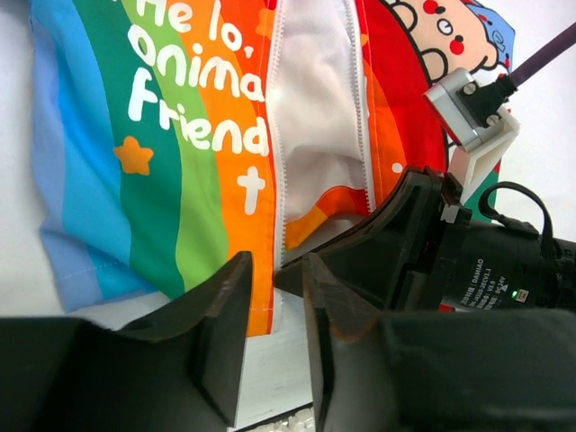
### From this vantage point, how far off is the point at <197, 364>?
2.6 inches

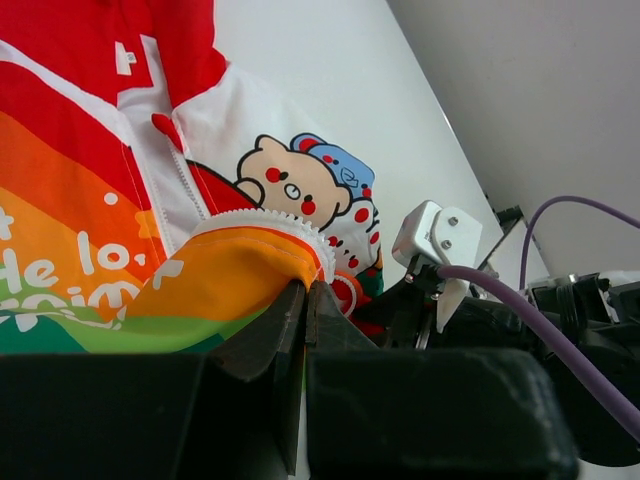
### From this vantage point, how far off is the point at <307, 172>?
12.5 inches

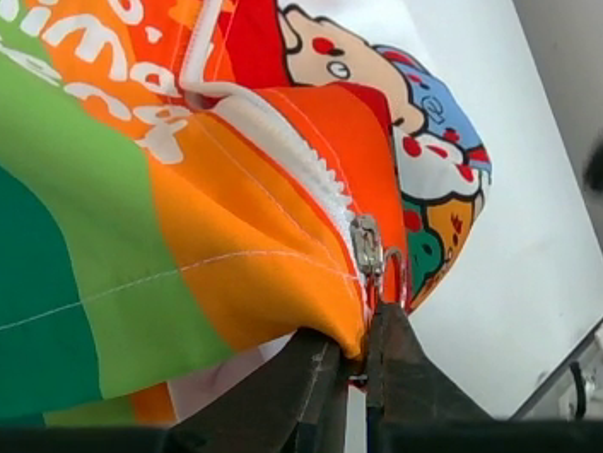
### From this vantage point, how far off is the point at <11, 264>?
6.4 inches

